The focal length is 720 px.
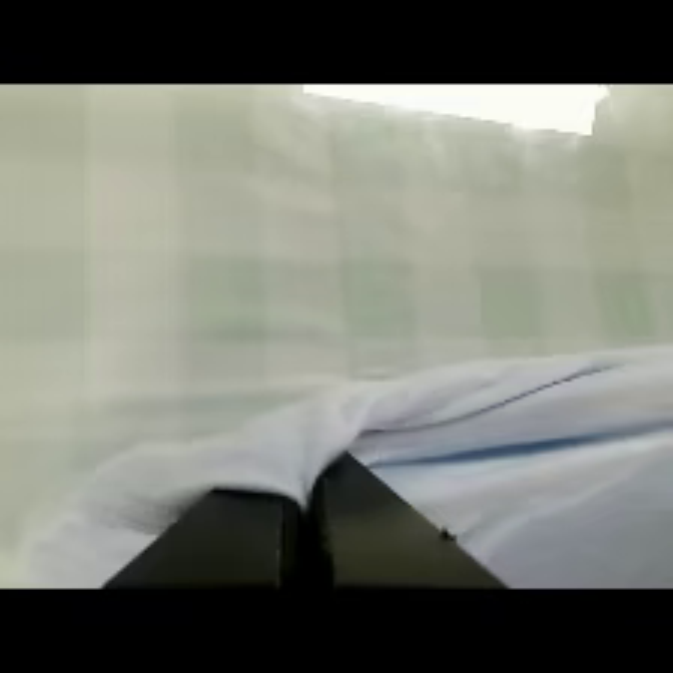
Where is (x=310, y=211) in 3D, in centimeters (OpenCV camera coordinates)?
(-0.1, -6.6, 34.7)

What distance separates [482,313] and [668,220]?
155mm

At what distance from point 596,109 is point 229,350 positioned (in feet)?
0.909

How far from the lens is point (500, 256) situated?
383 mm

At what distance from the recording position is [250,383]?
1.041 feet

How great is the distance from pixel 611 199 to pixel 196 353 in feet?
0.871

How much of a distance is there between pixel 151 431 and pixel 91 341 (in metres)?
0.045

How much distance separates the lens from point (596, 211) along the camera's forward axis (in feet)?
1.362

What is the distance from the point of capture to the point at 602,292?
404mm

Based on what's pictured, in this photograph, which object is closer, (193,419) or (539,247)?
(193,419)

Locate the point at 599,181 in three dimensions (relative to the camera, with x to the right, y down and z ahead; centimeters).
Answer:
(16.7, -9.7, 42.1)

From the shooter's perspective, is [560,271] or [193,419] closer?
[193,419]

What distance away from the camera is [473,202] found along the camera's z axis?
1.259 feet

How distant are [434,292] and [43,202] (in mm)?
187

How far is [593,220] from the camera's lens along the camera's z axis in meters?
0.413

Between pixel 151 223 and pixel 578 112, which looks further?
pixel 578 112

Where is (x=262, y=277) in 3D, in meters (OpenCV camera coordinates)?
(-0.023, -0.032, 0.331)

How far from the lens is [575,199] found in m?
0.411

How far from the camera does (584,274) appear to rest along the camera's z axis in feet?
1.318

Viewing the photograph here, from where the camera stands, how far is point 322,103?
36.1 cm

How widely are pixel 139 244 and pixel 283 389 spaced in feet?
0.292
